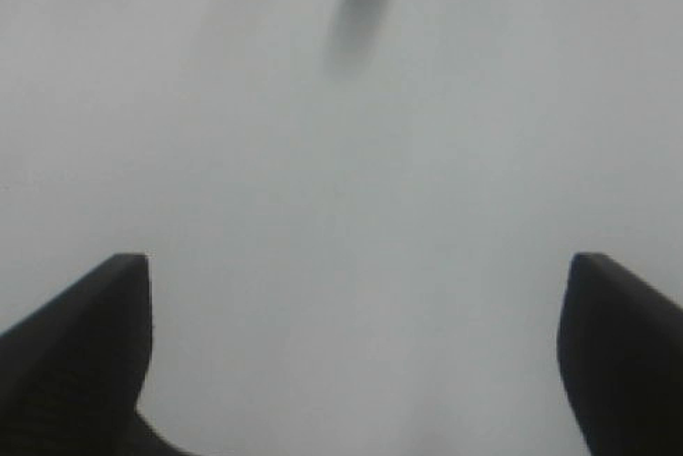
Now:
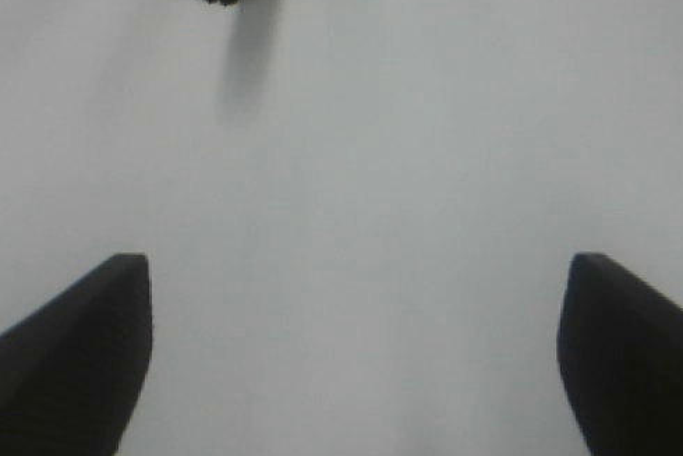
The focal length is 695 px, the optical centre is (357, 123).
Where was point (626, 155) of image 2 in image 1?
out of view
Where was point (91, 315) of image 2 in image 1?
on the gripper
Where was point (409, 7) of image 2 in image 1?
out of view
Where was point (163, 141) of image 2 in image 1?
[266, 84]
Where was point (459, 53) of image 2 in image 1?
[582, 39]
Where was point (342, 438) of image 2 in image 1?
[401, 415]
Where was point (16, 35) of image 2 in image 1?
out of view
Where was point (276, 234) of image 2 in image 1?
[364, 198]
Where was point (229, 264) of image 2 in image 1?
[314, 219]
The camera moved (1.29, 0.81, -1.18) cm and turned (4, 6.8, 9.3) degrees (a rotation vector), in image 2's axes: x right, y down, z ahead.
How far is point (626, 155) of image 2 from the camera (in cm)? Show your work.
Same point in image 1: out of view, so can't triangulate
Depth ~ 43.5 cm
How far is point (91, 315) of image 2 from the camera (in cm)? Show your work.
Same point in image 1: it moves with the camera, so can't triangulate
Depth ~ 9.4 cm
